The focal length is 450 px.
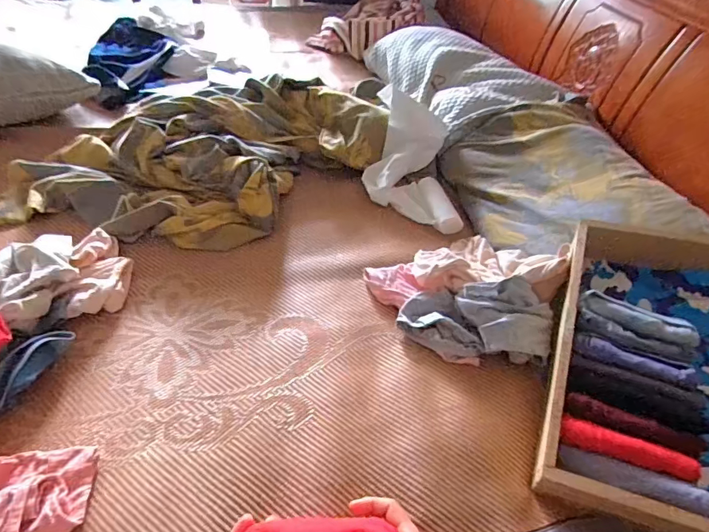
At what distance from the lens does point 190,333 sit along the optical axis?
62.8cm

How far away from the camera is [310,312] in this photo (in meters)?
0.677

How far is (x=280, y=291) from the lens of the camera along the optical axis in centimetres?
69.7

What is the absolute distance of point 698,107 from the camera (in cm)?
85.7

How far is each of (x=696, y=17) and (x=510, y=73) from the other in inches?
14.24

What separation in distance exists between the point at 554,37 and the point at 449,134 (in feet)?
1.718

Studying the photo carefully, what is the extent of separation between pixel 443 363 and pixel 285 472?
250 mm

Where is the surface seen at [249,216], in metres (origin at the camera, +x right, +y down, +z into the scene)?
(-0.180, -0.084, 0.768)

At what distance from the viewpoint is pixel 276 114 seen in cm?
91.7

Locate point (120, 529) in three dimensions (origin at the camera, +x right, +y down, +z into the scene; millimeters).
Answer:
(-234, 264, 451)

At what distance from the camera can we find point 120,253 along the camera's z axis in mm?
714

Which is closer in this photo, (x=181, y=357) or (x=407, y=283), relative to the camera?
(x=181, y=357)

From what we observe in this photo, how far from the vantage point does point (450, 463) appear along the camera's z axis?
20.55 inches

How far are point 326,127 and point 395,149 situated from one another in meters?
0.153

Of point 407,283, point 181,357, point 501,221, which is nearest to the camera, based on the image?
point 181,357

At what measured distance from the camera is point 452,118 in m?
0.968

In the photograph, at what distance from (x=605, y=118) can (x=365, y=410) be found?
905mm

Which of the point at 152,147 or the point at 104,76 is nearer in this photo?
the point at 152,147

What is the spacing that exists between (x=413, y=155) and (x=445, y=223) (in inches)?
8.01

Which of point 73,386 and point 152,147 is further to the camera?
point 152,147

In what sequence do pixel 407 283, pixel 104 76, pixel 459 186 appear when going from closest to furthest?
pixel 407 283 < pixel 459 186 < pixel 104 76

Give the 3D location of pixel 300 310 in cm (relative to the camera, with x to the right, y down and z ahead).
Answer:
(-8.2, 6.7, 67.8)

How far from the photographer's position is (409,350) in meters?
0.633
